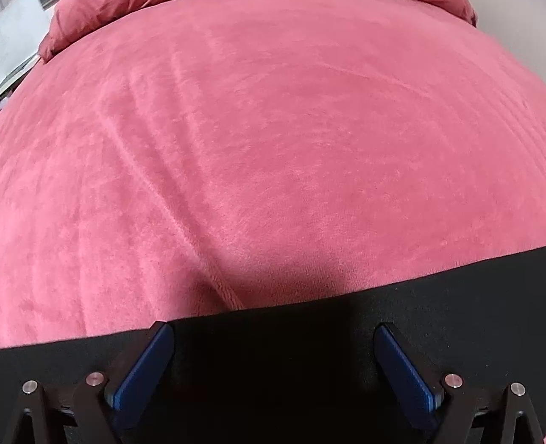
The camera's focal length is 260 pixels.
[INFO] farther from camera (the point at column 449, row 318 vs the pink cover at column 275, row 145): the pink cover at column 275, row 145
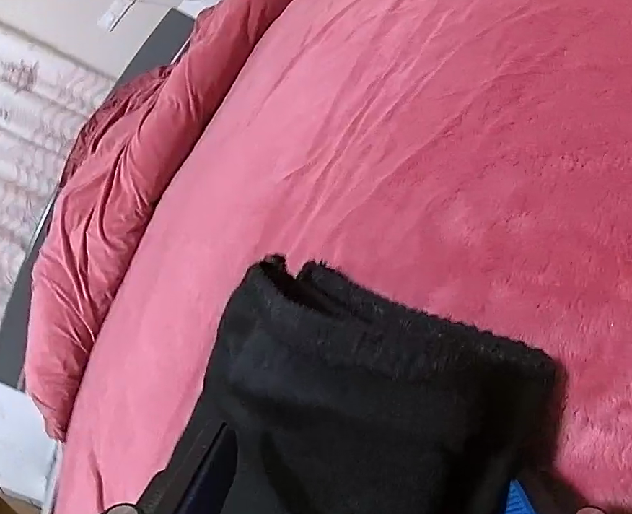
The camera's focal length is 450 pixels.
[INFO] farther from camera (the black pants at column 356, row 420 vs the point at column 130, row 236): the point at column 130, row 236
